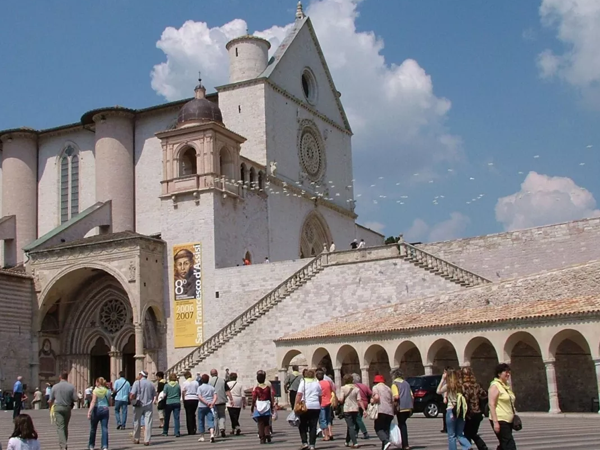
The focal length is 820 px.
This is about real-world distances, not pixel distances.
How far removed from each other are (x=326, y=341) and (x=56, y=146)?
2376 centimetres

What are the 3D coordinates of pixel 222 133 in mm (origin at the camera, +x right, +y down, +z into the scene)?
(-3490, -4105, 36831)

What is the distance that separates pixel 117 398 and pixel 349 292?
15.1m

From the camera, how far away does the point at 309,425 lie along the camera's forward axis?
13863 mm

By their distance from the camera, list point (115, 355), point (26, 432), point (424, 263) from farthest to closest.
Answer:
point (115, 355)
point (424, 263)
point (26, 432)

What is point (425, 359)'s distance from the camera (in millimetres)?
25859

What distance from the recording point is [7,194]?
45522 millimetres

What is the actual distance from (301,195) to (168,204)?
824 cm

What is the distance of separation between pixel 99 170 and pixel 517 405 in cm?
2560

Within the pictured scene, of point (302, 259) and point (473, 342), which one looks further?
point (302, 259)

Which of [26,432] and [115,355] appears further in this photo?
[115,355]

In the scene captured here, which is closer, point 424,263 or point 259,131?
point 424,263

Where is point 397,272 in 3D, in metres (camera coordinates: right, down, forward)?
(3.66, 1.78, 30.92)

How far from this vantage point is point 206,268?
36.0m

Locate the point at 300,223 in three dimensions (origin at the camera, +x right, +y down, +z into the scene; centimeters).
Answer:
(1, -9, 4235)

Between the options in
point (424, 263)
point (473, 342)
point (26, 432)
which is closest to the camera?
point (26, 432)

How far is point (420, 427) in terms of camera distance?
19045mm

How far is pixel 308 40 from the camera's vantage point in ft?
150

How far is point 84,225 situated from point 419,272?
728 inches

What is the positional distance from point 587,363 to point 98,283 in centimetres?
2341

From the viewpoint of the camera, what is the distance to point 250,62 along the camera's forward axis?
4122cm

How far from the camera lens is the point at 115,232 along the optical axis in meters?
39.9

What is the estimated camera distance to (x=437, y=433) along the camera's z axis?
16900 millimetres
